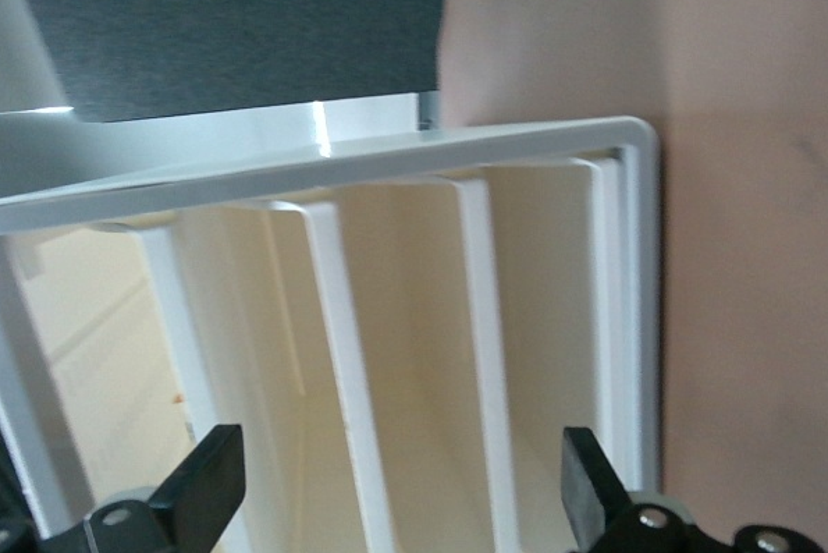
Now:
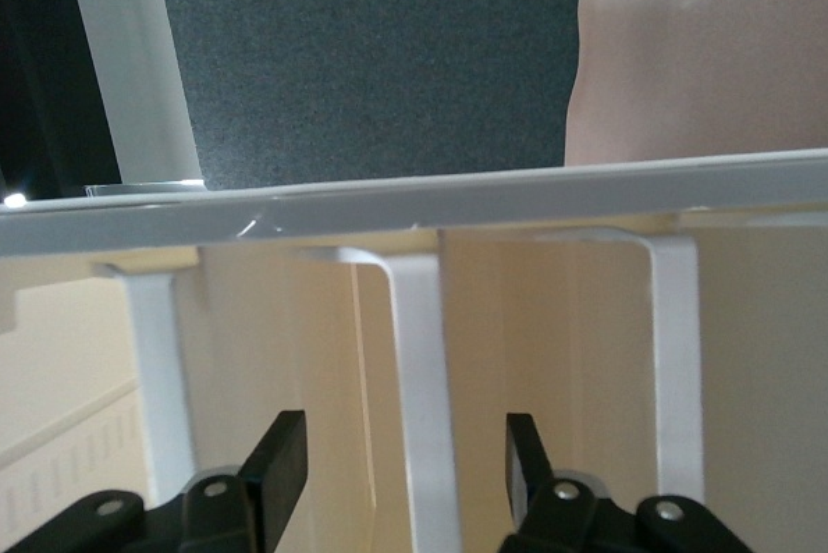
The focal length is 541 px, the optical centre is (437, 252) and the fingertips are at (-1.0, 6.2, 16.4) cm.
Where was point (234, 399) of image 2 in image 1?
[209, 303]
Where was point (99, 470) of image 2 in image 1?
[116, 350]
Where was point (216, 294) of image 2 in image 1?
[190, 234]
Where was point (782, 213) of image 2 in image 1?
[540, 160]
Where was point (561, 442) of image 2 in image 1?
[435, 324]
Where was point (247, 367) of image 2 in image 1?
[211, 282]
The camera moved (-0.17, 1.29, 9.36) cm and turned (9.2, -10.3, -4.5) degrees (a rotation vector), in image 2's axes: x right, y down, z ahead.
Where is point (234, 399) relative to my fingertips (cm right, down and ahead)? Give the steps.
Match in image 1: (209, 303)
Lens distortion: small
Corrected for the turn = (209, 303) rotated by (-9.2, 10.3, 4.5) degrees = (306, 373)
Shift in x = 306 - 234 = 72 px
Pixels from centre = 306 - 437 = -131 px
Depth = (focal length * move right - pixels from centre * move ahead) / shift = (541 * (-0.17) - (-131) * 9.36) / 72 = (-91.97 - (-1226.16)) / 72 = 1134.19 / 72 = 15.8 cm
Right of the camera = (x - centre x) * depth / focal length = (234 - 437) * 15.8 / 541 = -5.9 cm
Down from the camera = (y - centre y) * depth / focal length = (399 - 252) * 15.8 / 541 = 4.3 cm
From the fingertips = (right, down, depth) - fingertips = (-5.9, 4.3, 15.8) - (-1.0, 6.2, 16.4) = (-4.9, -1.9, -0.6) cm
Between the fingers? no
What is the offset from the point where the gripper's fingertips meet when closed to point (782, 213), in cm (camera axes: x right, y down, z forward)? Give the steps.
Match in image 1: (540, 160)
Lens distortion: small
Corrected for the turn = (540, 160) rotated by (-9.2, 10.3, 4.5) degrees = (647, 258)
Shift in x = 647 - 782 = -135 px
Pixels from centre = 647 - 437 = 210 px
Depth = (focal length * move right - pixels from centre * move ahead) / shift = (541 * (-0.17) - 210 * 9.36) / (-135) = (-91.97 - 1965.6) / (-135) = -2057.57 / (-135) = 15.2 cm
Right of the camera = (x - centre x) * depth / focal length = (782 - 437) * 15.2 / 541 = 9.7 cm
Down from the camera = (y - centre y) * depth / focal length = (213 - 252) * 15.2 / 541 = -1.1 cm
From the fingertips = (right, down, depth) - fingertips = (9.7, -1.1, 15.2) - (-1.0, 6.2, 16.4) = (10.7, -7.3, -1.2) cm
Between the fingers? no
